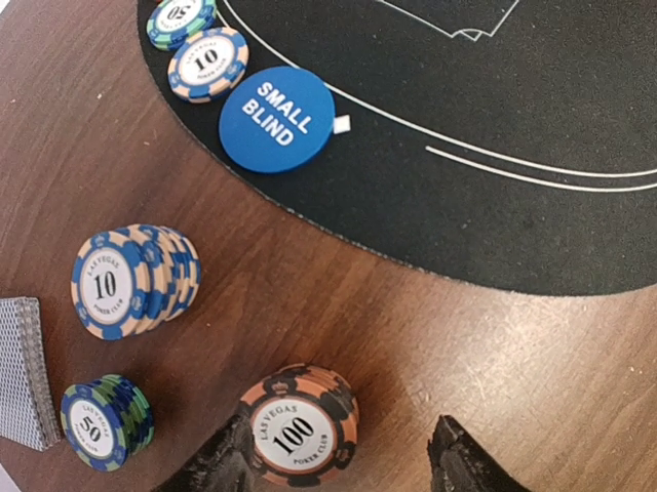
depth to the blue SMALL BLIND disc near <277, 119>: 13.0 cm.
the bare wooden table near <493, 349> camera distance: 12.2 cm.
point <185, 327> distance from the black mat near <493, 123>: 15.4 cm.
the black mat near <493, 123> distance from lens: 12.6 cm.
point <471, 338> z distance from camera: 12.3 cm.
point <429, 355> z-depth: 12.5 cm.
